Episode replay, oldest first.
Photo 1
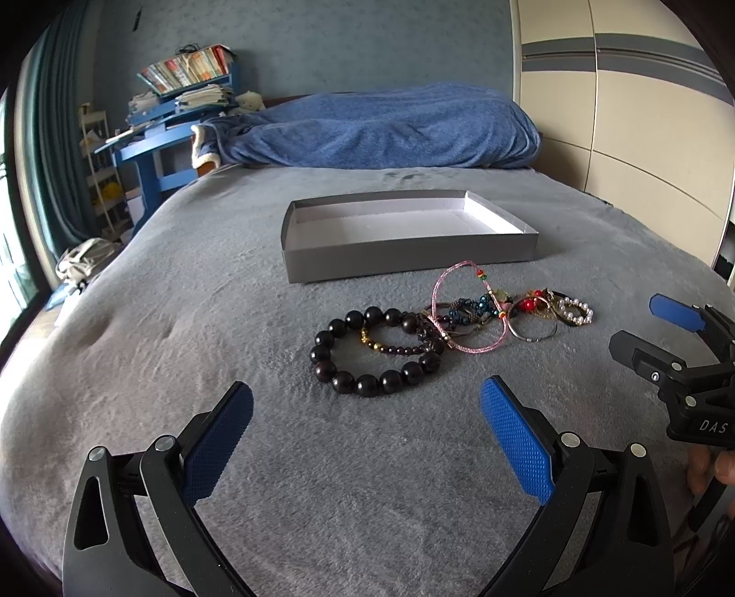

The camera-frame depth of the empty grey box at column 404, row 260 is 27.3 centimeters.
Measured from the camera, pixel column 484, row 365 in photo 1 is 18.1 centimeters away.
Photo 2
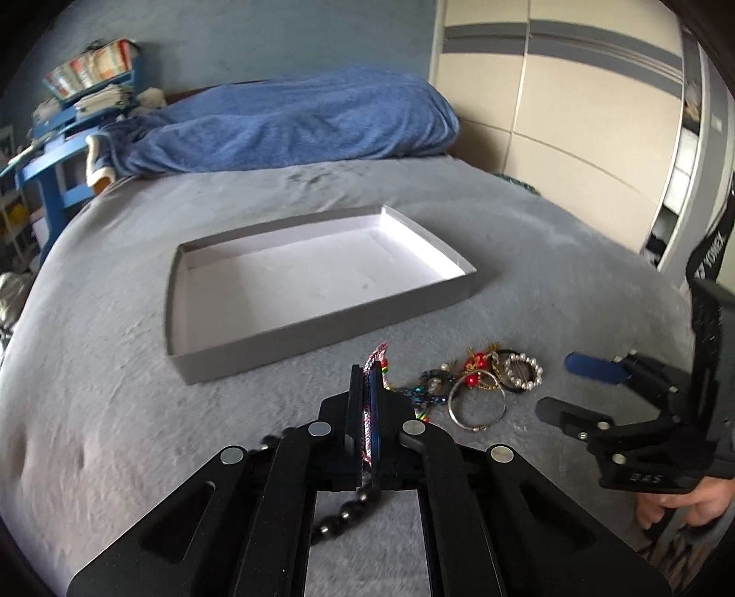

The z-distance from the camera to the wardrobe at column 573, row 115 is 82.7 centimeters.
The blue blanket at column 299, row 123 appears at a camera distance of 79.0 centimeters.
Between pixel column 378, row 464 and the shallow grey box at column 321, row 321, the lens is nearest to pixel column 378, row 464.
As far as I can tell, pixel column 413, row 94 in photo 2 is 84.9 centimeters from the camera.
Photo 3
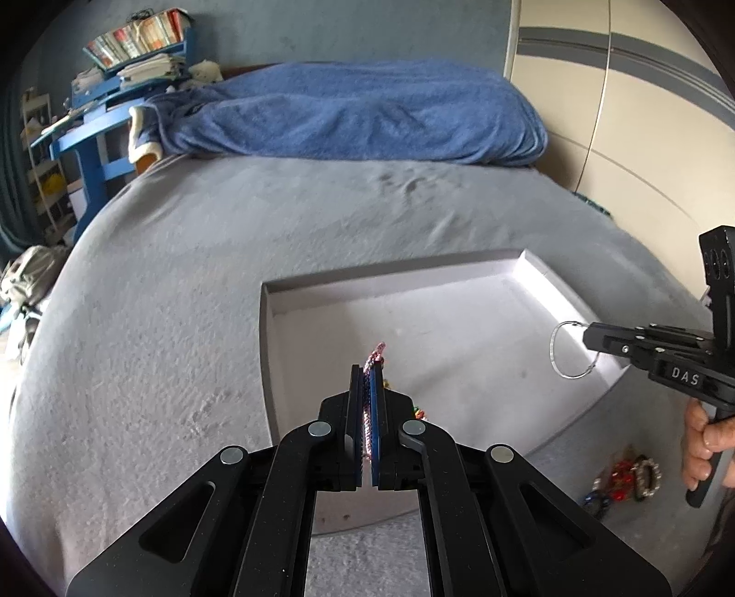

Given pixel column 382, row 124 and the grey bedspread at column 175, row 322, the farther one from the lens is pixel column 382, row 124.
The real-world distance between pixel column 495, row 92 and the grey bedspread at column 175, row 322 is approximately 108.6 centimeters.
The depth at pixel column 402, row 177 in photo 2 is 68.5 centimeters.
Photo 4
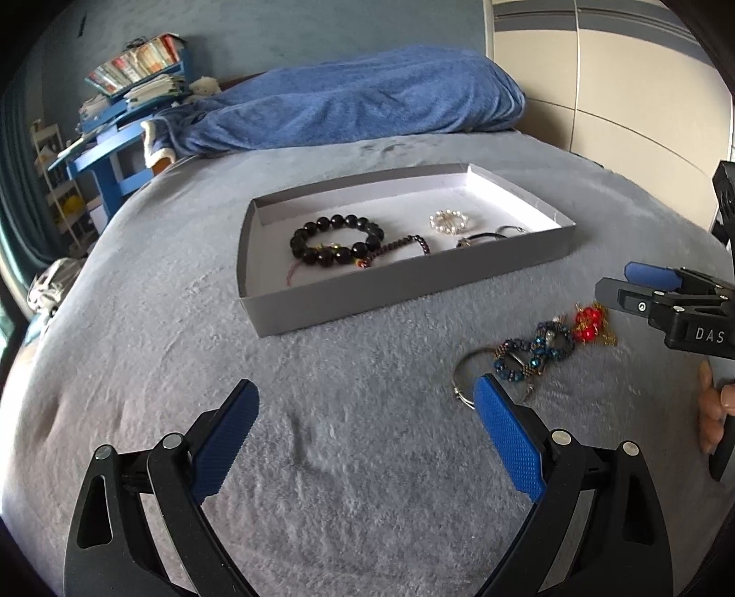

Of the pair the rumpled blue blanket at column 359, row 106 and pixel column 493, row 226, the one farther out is the rumpled blue blanket at column 359, row 106.
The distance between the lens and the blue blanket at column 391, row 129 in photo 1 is 90.5 centimeters.
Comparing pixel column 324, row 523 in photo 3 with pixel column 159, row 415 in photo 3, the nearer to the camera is pixel column 324, row 523 in photo 3.
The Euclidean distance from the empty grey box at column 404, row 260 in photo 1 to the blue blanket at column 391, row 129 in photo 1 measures 87.5 centimeters.
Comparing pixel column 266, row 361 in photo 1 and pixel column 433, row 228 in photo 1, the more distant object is pixel column 433, row 228 in photo 1.
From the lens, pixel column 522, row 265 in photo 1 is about 30.0 centimeters away.
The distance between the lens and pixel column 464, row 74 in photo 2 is 130.7 centimeters.
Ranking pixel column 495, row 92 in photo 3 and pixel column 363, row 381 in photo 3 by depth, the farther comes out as pixel column 495, row 92 in photo 3.
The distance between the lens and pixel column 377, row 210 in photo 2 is 39.7 centimeters.
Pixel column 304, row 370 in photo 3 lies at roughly 20.2 centimeters from the camera.
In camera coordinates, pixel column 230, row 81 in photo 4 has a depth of 107.0 centimeters.
